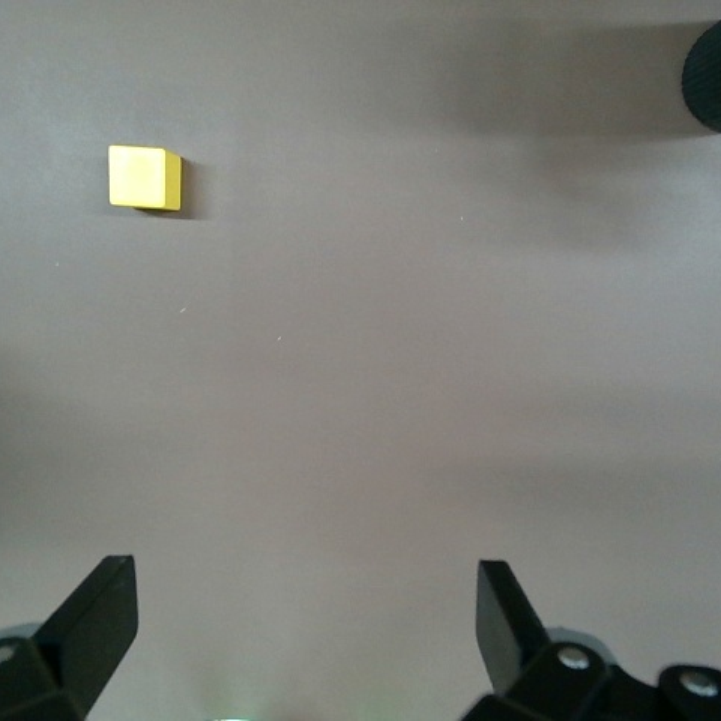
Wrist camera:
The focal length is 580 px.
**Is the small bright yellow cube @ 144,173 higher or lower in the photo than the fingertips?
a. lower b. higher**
b

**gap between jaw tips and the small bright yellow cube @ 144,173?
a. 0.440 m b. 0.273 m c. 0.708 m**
a

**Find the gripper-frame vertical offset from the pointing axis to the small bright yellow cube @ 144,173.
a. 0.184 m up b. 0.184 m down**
a

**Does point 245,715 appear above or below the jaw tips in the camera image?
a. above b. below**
b

